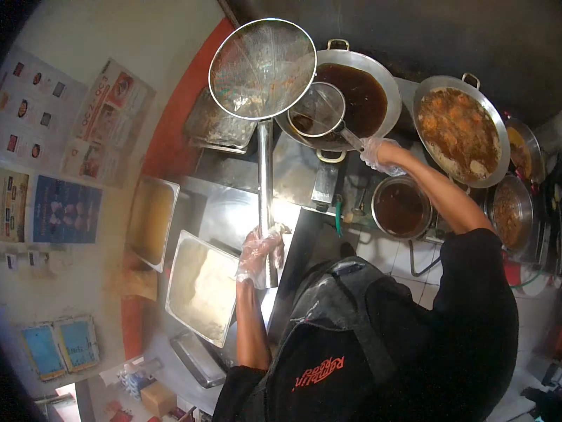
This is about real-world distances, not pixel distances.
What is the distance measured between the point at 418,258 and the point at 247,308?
1.316m

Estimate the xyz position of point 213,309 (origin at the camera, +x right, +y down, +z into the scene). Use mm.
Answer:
(-262, 373, 735)

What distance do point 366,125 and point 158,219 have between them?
0.930 m

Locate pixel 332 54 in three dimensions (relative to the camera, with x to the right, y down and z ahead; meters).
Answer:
(0.196, -0.650, 0.707)

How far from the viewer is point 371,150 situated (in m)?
0.456

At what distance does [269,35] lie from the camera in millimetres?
454

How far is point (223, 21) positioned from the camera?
32.66 inches

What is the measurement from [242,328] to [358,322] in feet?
0.860

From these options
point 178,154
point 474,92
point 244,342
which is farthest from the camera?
point 178,154

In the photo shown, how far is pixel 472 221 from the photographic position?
0.264 meters

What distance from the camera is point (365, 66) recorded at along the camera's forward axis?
0.674m

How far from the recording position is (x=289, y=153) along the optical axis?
3.183ft

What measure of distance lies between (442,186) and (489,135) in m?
0.621

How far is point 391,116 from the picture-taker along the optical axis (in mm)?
649

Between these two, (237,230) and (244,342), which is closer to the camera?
(244,342)

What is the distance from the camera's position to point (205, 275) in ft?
2.522

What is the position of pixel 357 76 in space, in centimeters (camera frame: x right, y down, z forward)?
(29.0, -53.0, 69.6)

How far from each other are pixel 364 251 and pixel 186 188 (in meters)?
1.192

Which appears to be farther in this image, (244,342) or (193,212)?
(193,212)

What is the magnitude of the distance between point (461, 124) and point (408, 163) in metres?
0.517

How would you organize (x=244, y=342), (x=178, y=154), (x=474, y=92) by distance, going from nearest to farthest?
(x=244, y=342) → (x=474, y=92) → (x=178, y=154)

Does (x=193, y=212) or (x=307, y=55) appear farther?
(x=193, y=212)

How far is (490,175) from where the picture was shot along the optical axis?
1.683ft
